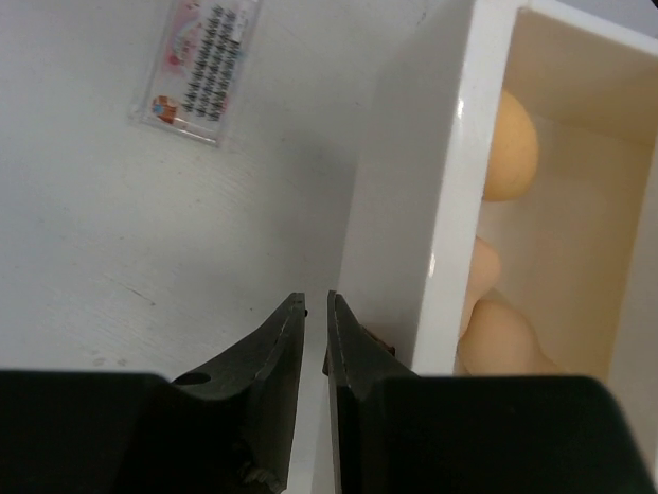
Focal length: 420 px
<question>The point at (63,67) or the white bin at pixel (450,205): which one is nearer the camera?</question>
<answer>white bin at pixel (450,205)</answer>
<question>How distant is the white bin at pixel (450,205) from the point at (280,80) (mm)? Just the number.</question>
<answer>250</answer>
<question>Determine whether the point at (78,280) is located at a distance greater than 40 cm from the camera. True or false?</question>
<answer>false</answer>
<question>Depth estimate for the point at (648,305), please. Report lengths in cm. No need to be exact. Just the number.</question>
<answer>13</answer>
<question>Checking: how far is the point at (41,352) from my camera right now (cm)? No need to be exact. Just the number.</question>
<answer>29</answer>
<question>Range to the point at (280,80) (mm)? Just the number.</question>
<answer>321</answer>
